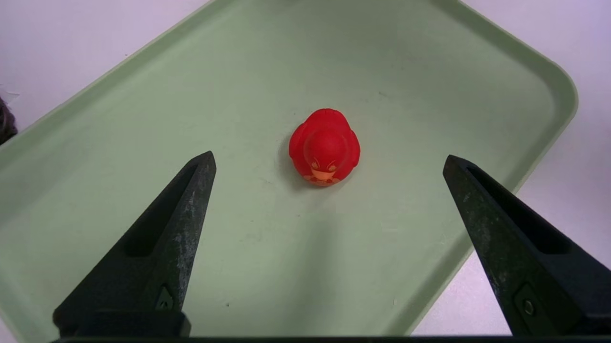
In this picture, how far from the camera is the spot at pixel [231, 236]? 19.8 cm.
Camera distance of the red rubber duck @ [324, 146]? I'd estimate 17.4 cm.
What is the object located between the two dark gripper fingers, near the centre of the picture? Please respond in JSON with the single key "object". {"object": "red rubber duck"}
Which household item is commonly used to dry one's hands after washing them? A towel
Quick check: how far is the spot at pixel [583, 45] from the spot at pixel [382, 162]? Approximately 21.0 cm.
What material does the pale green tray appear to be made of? Smooth plastic
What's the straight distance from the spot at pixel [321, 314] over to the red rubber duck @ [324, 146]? ~10.0 cm
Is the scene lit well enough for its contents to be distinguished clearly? Yes, the scene is lit well enough for the main contents to be distinguished clearly.
